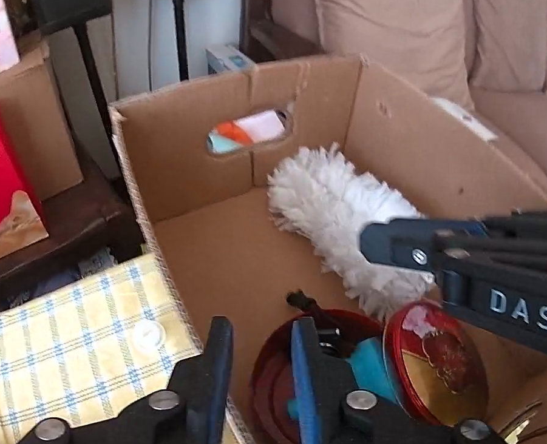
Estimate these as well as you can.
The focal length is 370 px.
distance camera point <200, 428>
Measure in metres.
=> 0.073m
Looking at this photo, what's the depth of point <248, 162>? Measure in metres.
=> 0.376m
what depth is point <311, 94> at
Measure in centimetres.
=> 35.5cm
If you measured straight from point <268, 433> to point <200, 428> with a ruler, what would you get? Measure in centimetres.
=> 18.9cm
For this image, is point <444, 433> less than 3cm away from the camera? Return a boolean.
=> false
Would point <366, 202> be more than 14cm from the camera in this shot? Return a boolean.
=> true
